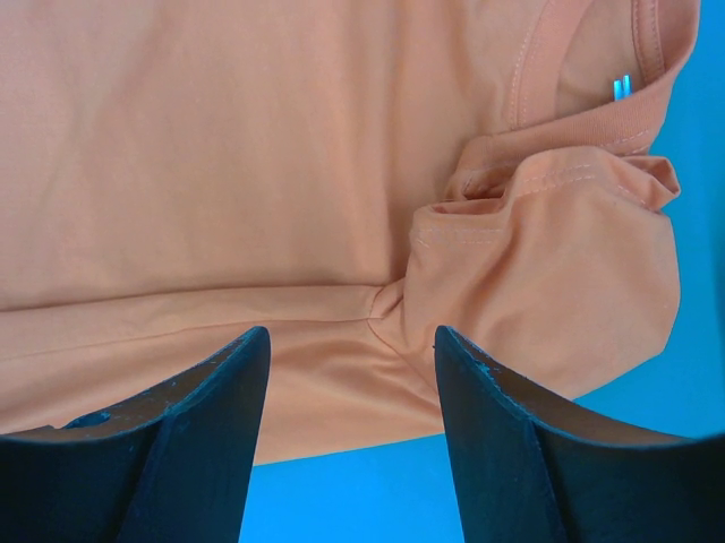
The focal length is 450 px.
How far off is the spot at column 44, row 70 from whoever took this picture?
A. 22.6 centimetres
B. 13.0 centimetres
A
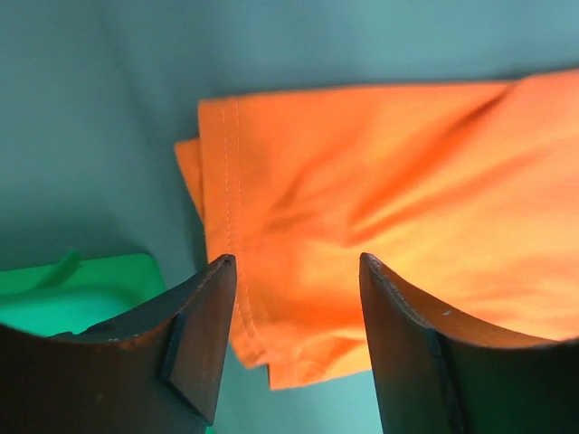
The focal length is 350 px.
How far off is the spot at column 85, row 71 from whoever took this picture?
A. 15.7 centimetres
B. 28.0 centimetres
A
